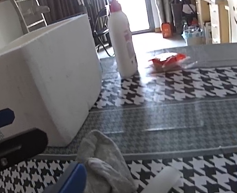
Question: Between the white pump bottle at (122, 42) and the surface at (93, 171), which is at greater depth? Reply in plain English.
Answer: In terms of distance to the camera, between the white pump bottle at (122, 42) and the surface at (93, 171) the larger belongs to the white pump bottle at (122, 42).

Question: Between the red snack packet at (168, 60) and the crumpled grey cloth at (104, 174), which is at greater depth? Reply in plain English.
Answer: In terms of distance to the camera, between the red snack packet at (168, 60) and the crumpled grey cloth at (104, 174) the larger belongs to the red snack packet.

Question: Between the white foam box at (40, 79) and the surface at (205, 184), which is at greater depth? Reply in plain English.
Answer: In terms of distance to the camera, between the white foam box at (40, 79) and the surface at (205, 184) the larger belongs to the white foam box at (40, 79).

Question: Between the surface at (118, 24) and the surface at (101, 34), which is at greater depth? Reply in plain English.
Answer: In terms of distance to the camera, between the surface at (118, 24) and the surface at (101, 34) the larger belongs to the surface at (101, 34).

Question: Between the surface at (104, 153) and the surface at (137, 27), which is at greater depth? Reply in plain English.
Answer: In terms of distance to the camera, between the surface at (104, 153) and the surface at (137, 27) the larger belongs to the surface at (137, 27).

Question: Range to the surface at (218, 12)? A rough figure will do. Reply in plain English.
Answer: From the viewpoint of this photo, the surface at (218, 12) is 1.54 meters away.

